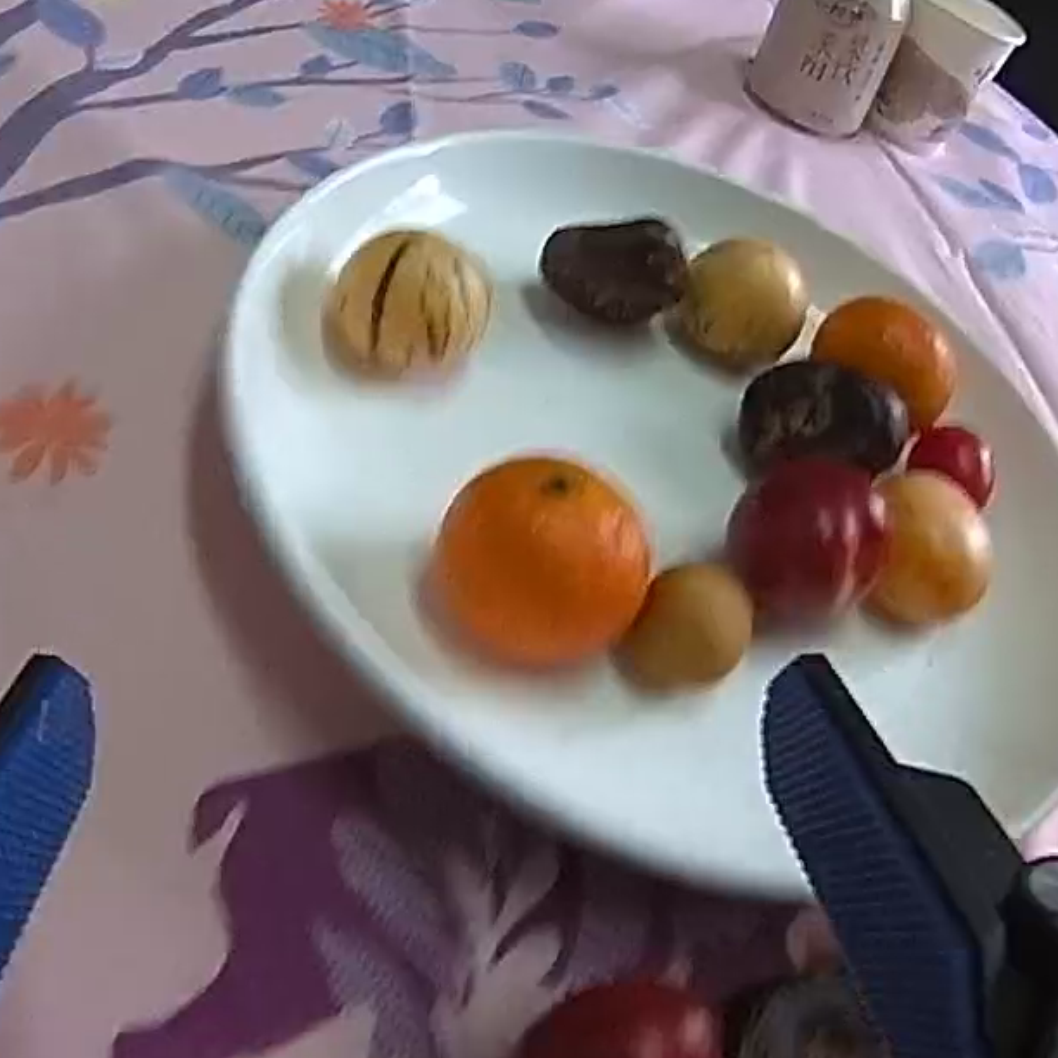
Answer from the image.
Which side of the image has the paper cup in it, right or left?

Right.

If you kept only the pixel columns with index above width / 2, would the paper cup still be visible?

Yes.

